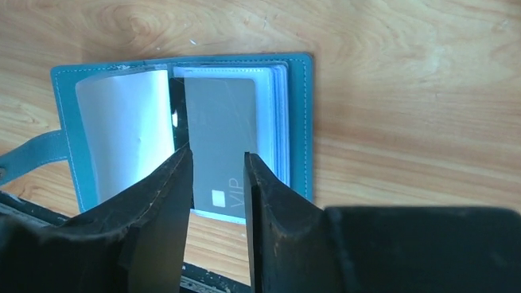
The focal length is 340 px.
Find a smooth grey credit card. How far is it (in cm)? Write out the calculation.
Pixel: (218, 98)
Edges: (219, 79), (226, 215)
Size in the image = √((226 - 219)² + (215 - 79)²) = 136 px
Actual size ≈ 8.4 cm
Depth = focal length × actual size / size in the image = 340 × 8.4 / 136 = 21.0 cm
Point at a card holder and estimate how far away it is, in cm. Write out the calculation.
Pixel: (197, 83)
Edges: (36, 138), (312, 138)
Size in the image = 312 - 36 = 276 px
Actual size ≈ 17.1 cm
Depth = focal length × actual size / size in the image = 340 × 17.1 / 276 = 21.1 cm
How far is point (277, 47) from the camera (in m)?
0.187
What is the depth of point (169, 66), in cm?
20.0
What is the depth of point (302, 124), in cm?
18.7
